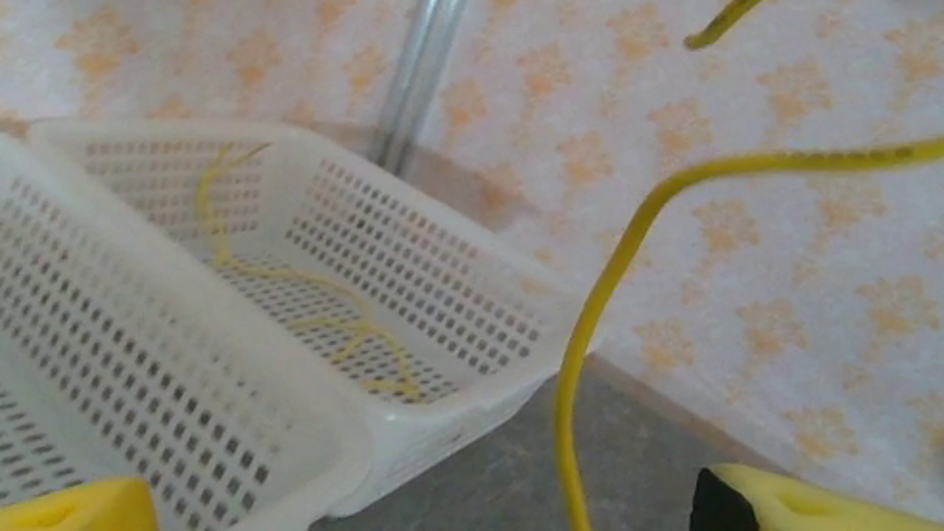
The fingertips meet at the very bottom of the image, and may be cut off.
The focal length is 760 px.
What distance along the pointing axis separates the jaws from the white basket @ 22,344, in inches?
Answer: 10.9 inches.
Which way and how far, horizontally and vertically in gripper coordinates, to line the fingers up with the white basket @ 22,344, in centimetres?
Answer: Left: 22.9 centimetres; down: 16.9 centimetres.
